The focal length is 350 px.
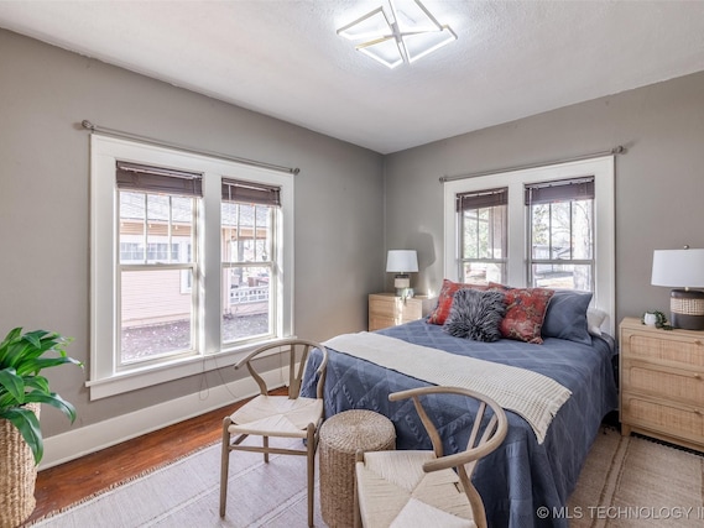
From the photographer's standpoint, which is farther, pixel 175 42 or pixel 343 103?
pixel 343 103

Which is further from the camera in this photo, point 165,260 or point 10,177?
point 165,260

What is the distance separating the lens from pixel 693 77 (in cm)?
246

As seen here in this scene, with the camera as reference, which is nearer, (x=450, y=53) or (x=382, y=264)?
(x=450, y=53)

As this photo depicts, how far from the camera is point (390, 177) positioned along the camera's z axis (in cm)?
452

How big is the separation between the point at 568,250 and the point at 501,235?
2.07ft

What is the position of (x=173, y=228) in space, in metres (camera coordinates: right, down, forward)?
(-1.43, -0.29, 2.88)

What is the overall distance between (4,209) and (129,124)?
0.93 m

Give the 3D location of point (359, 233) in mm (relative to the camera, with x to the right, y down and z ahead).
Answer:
(103, -379, 4258)

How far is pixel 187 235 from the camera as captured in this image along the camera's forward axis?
296 centimetres

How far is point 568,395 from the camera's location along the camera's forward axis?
1705 mm

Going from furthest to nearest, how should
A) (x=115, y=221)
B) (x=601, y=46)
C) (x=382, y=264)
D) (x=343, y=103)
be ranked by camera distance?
(x=382, y=264)
(x=343, y=103)
(x=115, y=221)
(x=601, y=46)

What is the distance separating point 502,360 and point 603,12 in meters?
2.04

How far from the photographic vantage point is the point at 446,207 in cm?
391

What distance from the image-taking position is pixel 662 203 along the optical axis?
8.51ft

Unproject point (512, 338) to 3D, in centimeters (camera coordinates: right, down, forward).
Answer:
(121, 55, 254)

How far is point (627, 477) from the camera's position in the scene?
196 cm

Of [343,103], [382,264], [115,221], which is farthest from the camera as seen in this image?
[382,264]

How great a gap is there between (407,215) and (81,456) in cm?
367

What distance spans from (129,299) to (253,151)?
1622 mm

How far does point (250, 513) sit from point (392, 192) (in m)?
3.63

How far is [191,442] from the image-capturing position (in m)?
2.53

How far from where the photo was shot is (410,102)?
2999mm
